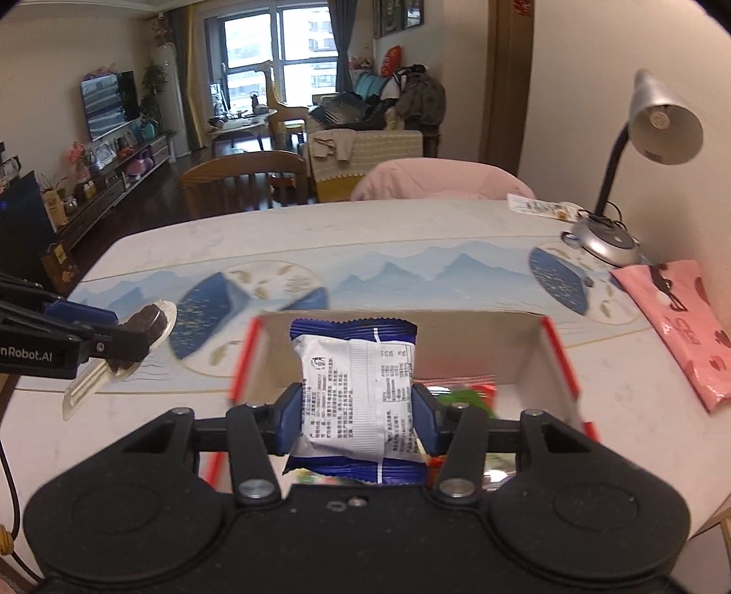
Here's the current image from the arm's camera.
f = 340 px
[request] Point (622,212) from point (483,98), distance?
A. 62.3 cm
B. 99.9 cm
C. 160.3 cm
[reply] C. 160.3 cm
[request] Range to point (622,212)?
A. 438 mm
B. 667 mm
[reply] B. 667 mm
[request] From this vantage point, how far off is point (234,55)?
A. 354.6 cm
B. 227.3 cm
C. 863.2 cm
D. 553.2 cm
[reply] A. 354.6 cm
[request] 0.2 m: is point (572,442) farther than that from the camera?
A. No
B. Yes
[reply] A. No
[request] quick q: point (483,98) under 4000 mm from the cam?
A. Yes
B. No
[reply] A. Yes
